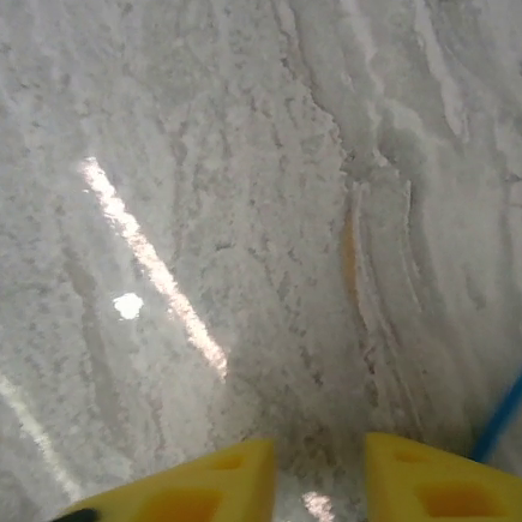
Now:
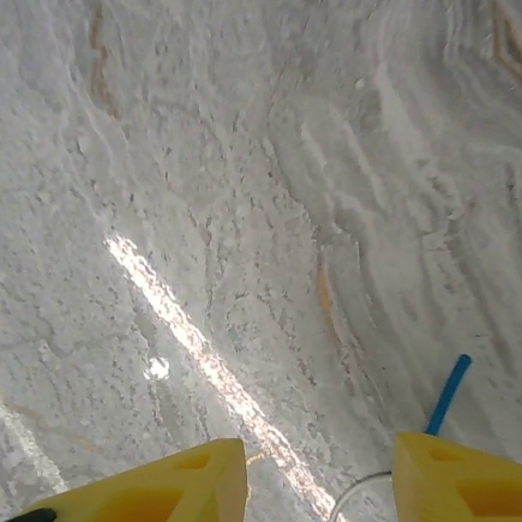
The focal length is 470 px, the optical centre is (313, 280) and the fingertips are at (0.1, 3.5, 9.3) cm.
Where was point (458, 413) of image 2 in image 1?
out of view
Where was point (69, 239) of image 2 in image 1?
out of view
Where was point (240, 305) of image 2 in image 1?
[222, 260]
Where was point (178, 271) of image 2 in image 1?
[132, 201]
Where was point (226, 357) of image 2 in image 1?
[195, 333]
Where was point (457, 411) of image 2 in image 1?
[521, 438]
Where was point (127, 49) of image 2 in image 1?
out of view
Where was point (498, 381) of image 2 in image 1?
out of view
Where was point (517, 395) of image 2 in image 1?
out of view
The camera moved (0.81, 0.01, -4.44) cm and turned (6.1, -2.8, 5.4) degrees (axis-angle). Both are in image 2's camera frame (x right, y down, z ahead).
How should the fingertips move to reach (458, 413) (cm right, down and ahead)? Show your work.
In image 1: out of view, so can't triangulate
Depth by eye ≈ 12.8 cm
Right of the camera = (x − centre x) × depth ÷ focal length = (458 − 313) × 12.8 ÷ 470 = 3.9 cm
Down from the camera = (y − centre y) × depth ÷ focal length = (413 − 280) × 12.8 ÷ 470 = 3.6 cm
From the fingertips = (right, down, depth) − fingertips = (3.9, 3.6, 12.8) − (0.1, 3.5, 9.3) = (3.8, 0.1, 3.5) cm
Between the fingers? no
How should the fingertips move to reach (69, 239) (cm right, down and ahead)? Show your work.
In image 1: out of view, so can't triangulate
Depth by eye ≈ 14.6 cm
Right of the camera = (x − centre x) × depth ÷ focal length = (69 − 313) × 14.6 ÷ 470 = -7.6 cm
Down from the camera = (y − centre y) × depth ÷ focal length = (239 − 280) × 14.6 ÷ 470 = -1.3 cm
From the fingertips = (right, down, depth) − fingertips = (-7.6, -1.3, 14.6) − (0.1, 3.5, 9.3) = (-7.7, -4.8, 5.3) cm
Between the fingers? no
